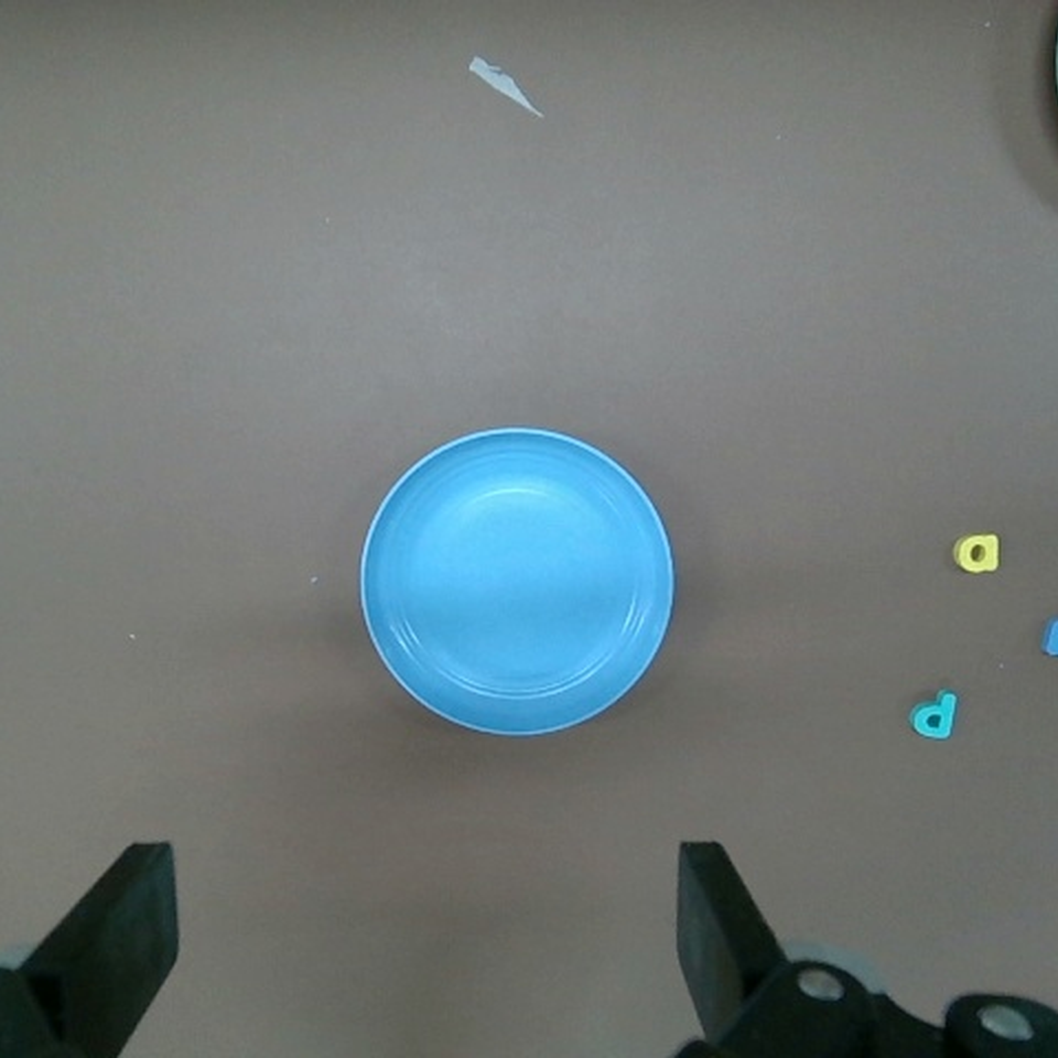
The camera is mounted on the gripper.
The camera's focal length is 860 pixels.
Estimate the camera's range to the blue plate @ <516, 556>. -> 55.5 cm
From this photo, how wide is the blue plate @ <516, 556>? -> 19.6 cm
